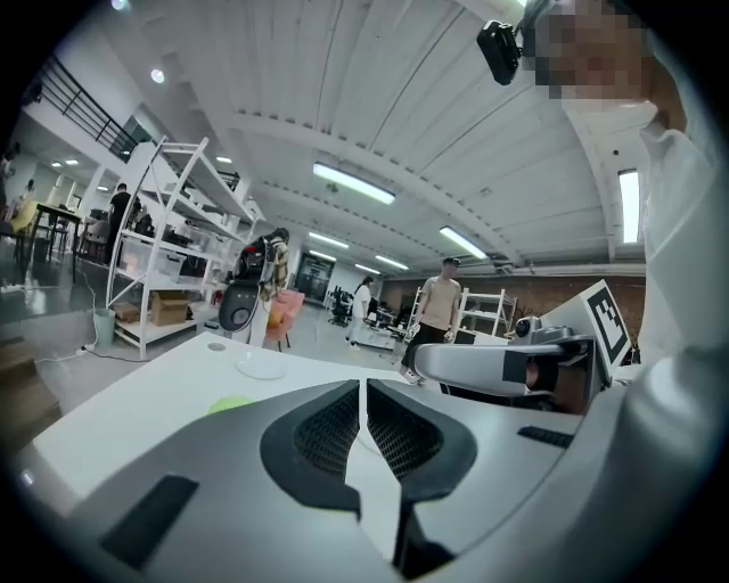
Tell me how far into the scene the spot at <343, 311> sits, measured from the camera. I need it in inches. ~224.9 in
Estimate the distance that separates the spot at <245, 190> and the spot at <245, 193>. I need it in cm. ~4.7 cm
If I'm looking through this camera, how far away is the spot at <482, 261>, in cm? ~372.9 cm
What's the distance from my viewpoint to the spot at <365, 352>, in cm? ~353.2 cm
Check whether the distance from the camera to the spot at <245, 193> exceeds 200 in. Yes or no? No
